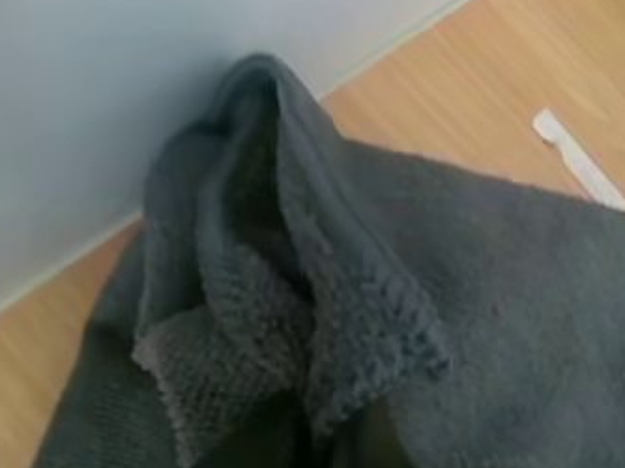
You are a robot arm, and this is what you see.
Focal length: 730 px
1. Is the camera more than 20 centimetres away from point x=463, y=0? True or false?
true
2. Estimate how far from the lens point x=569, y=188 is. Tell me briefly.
Estimated at 28.9 centimetres.
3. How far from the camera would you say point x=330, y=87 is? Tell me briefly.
27.8 centimetres or so.
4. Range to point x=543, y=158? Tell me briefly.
Around 29.0 centimetres.
